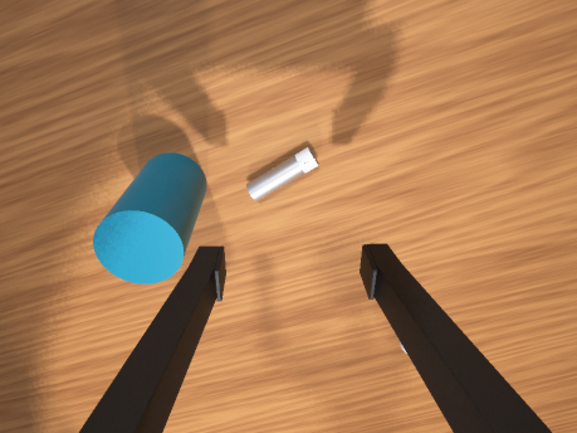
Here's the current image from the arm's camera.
Input: For the battery at pixel (282, 174) and the cylinder at pixel (152, 220), which is farther from the camera?
(A) the cylinder (B) the battery
Output: (B)
Input: Range to the spot at (216, 112)?
(A) 40.8 centimeters (B) 7.6 centimeters (C) 23.3 centimeters (D) 13.3 centimeters
Output: (C)
Input: i need the depth for the spot at (370, 74)
(A) 22.5 centimeters (B) 11.9 centimeters
Output: (A)
Input: Is the spot at (16, 283) out past 52 centimeters from the camera?
(A) Yes (B) No
Output: (B)
Input: How far from the camera would you say the spot at (141, 23) is?
(A) 42.2 centimeters (B) 20.4 centimeters
Output: (B)
Input: Depth of the spot at (438, 256) from the viewer?
(A) 134.3 centimeters (B) 63.6 centimeters (C) 30.1 centimeters
Output: (C)
Input: Estimate the distance between the camera and the spot at (301, 264).
(A) 30.0 centimeters (B) 15.4 centimeters
Output: (A)
